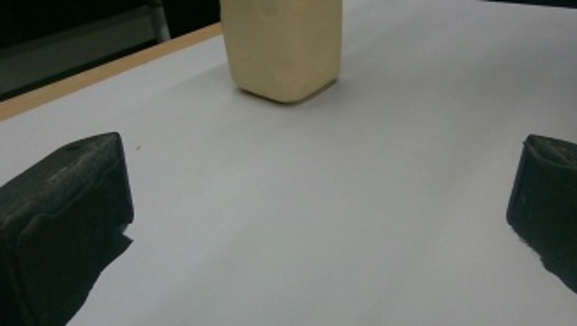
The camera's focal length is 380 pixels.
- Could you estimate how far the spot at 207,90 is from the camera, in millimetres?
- Roughly 363 mm
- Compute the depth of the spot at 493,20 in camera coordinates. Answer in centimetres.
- Roughly 46.6 cm
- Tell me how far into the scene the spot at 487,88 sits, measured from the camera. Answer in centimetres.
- Roughly 33.0 cm
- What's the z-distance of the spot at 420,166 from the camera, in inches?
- Roughly 9.8 in
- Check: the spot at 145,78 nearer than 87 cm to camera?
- Yes
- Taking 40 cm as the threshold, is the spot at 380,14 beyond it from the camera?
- Yes
